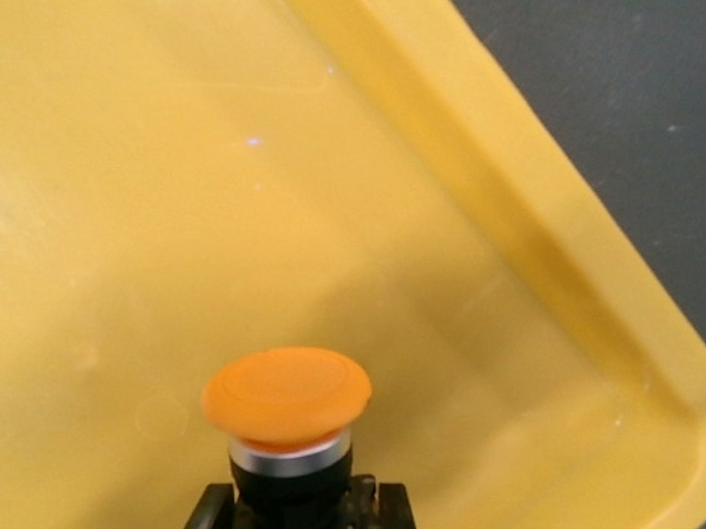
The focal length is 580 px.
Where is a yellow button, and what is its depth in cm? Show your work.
Pixel: (286, 399)
Edges: (208, 416), (369, 380)
Apparent size = √((369 − 208)² + (416 − 380)²) = 165 px
Physical size ≈ 3.9 cm
Depth = focal length × physical size ÷ apparent size = 580 × 3.9 ÷ 165 = 13.7 cm
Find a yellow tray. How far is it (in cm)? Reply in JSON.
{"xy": [138, 173], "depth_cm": 15.6}
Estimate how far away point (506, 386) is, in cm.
18.9
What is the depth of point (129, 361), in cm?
17.3
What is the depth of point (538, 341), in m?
0.18
